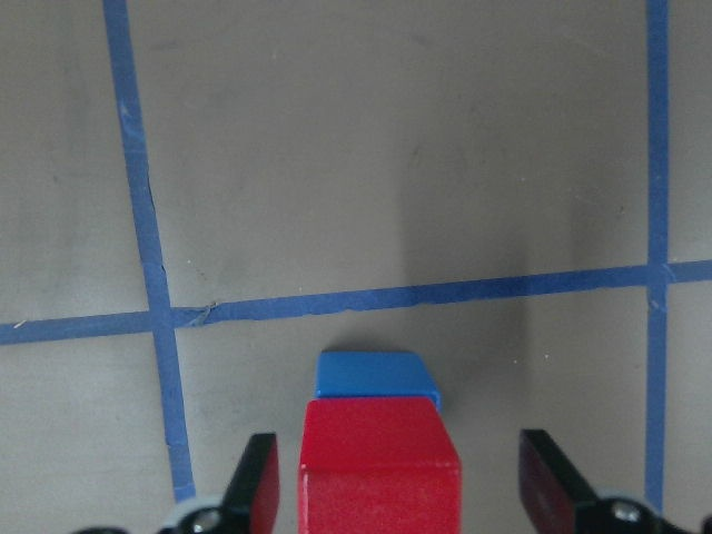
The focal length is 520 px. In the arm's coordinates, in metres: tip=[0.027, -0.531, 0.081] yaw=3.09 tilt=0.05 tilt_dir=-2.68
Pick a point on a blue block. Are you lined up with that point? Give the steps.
Blue block: pixel (345, 373)
Where the gripper would land: (396, 453)
Offset right in the image ≈ -0.015 m
Offset up in the image ≈ 0.007 m
Image right, in the arm's axes = (cos(yaw), sin(yaw)) = (cos(3.09), sin(3.09)) = (-0.999, 0.052)
Image up, in the arm's axes = (-sin(yaw), cos(yaw)) = (-0.052, -0.999)
Move = offset right × image right + offset up × image up = -0.015 × (-0.999, 0.052) + 0.007 × (-0.052, -0.999) = (0.015, -0.008) m
Goal = tip + move = (0.027, -0.531) + (0.015, -0.008) = (0.042, -0.539) m
Length of the move = √(0.015² + (-0.008)²) = 0.017 m
Lined up (within 0.02 m)? 0.017 < 0.02, so yes
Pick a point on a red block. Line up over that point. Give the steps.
Red block: pixel (379, 462)
Where the gripper would land: (396, 453)
Offset right in the image ≈ -0.006 m
Offset up in the image ≈ -0.001 m
Image right, in the arm's axes = (cos(yaw), sin(yaw)) = (cos(3.09), sin(3.09)) = (-0.999, 0.052)
Image up, in the arm's axes = (-sin(yaw), cos(yaw)) = (-0.052, -0.999)
Move = offset right × image right + offset up × image up = -0.006 × (-0.999, 0.052) + (-0.001) × (-0.052, -0.999) = (0.006, 0.001) m
Goal = tip + move = (0.027, -0.531) + (0.006, 0.001) = (0.033, -0.530) m
Length of the move = √(0.006² + 0.001²) = 0.006 m
Lined up to begin with (within 0.02 m)? 0.006 < 0.02, so yes
